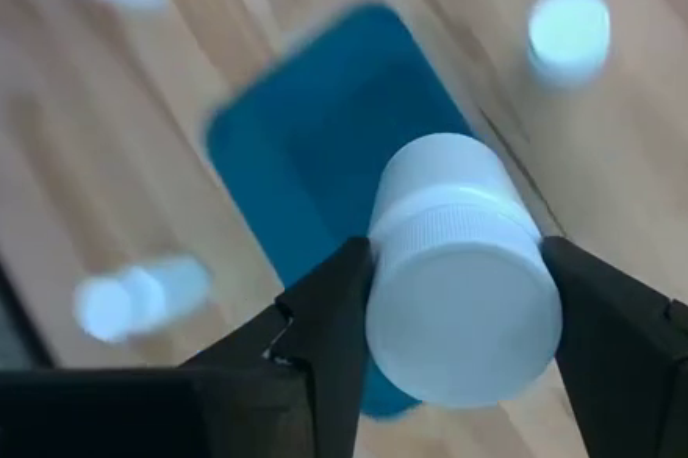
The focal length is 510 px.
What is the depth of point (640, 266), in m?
0.29
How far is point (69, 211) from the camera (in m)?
0.37
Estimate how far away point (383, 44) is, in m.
0.29
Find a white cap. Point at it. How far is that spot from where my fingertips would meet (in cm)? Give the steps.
Where the fingertips would meet: pixel (468, 265), depth ≈ 10.9 cm
White cap: pixel (569, 14), depth ≈ 22.6 cm
Ahead = object depth - fingertip depth = 22.6 - 10.9 = 11.7 cm
Right of the fingertips ≈ 5.7 cm
Down from the fingertips ≈ -9.2 cm
Distance = √(ahead² + right² + down²) = √(11.7² + 5.7² + (-9.2)²) = 15.9 cm
